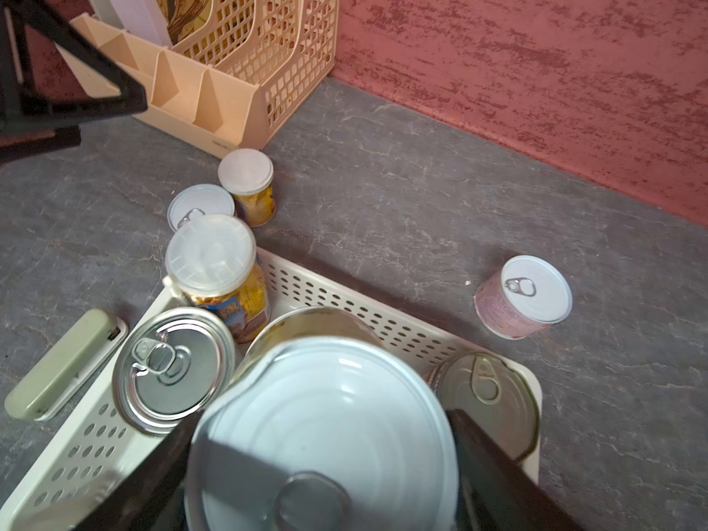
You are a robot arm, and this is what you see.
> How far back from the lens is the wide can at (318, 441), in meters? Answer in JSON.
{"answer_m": 0.080}
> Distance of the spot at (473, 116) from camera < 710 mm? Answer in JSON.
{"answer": true}
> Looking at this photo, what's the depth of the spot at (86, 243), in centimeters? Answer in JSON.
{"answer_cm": 35.0}
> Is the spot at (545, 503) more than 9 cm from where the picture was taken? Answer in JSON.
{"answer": false}
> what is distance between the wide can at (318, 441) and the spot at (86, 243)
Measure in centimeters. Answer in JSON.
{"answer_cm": 43.7}
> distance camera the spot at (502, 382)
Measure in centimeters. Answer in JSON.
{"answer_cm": 24.4}
